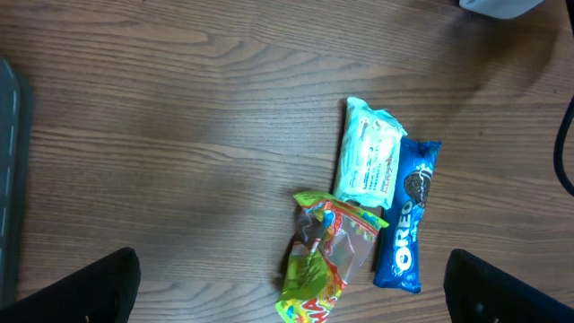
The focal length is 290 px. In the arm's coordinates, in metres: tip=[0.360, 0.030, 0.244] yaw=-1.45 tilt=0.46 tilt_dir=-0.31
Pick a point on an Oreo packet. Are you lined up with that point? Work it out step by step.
Oreo packet: pixel (397, 266)
Spot straight below the gripper: (243, 182)
Offset right in the image ≈ 0.185 m
Offset up in the image ≈ -0.100 m
Image right, in the arm's axes = (cos(yaw), sin(yaw)) = (cos(-1.45), sin(-1.45)) = (0.121, -0.993)
Image up, in the arm's axes = (-sin(yaw), cos(yaw)) = (0.993, 0.121)
Move = offset right × image right + offset up × image up = 0.185 × (0.121, -0.993) + (-0.100) × (0.993, 0.121) = (-0.077, -0.196) m
Target = tip + move = (0.360, 0.030) + (-0.077, -0.196) = (0.283, -0.166) m
Length of the move = √((-0.077)² + (-0.196)²) = 0.211 m
Lined up (within 0.02 m)? 0.211 ≥ 0.02, so no
